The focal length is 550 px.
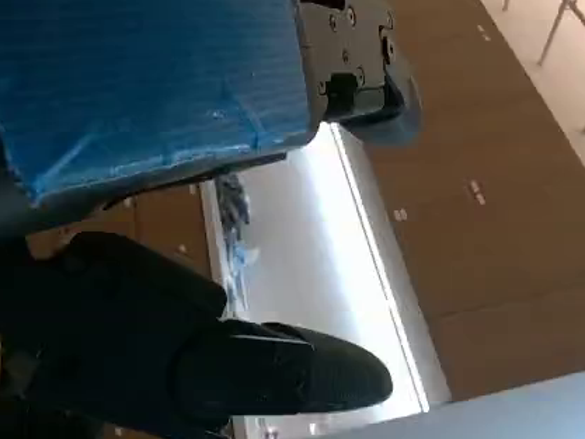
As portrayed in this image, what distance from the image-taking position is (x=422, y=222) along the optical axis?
6.554ft

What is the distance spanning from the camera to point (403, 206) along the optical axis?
204.9cm

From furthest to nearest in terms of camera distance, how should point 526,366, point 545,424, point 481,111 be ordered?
point 481,111
point 526,366
point 545,424

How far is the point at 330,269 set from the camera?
212.8 centimetres

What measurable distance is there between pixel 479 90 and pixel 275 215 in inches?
40.42

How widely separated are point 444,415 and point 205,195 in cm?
147.3

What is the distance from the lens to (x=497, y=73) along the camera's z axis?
2437 millimetres

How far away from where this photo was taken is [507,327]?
170.9cm

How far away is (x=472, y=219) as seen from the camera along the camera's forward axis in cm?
198.0

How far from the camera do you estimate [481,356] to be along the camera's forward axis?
166.1cm

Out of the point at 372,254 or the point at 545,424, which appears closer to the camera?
the point at 545,424

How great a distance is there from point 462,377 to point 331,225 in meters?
0.860

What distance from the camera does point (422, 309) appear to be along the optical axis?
178.8cm

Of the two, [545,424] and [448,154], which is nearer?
[545,424]

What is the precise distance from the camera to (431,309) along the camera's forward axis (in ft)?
5.857

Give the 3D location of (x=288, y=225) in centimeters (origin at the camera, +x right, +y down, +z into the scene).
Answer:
(-1.4, 2.7, 228.2)

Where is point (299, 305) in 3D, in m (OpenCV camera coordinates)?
(0.028, 0.322, 2.047)

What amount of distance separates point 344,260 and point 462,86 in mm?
943

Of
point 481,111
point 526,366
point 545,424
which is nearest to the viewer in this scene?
point 545,424

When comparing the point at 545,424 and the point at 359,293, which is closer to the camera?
the point at 545,424

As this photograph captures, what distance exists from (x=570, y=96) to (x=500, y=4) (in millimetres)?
785

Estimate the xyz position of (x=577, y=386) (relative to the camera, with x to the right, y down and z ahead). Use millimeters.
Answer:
(520, 304, 947)

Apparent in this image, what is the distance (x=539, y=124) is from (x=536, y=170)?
26.1 centimetres
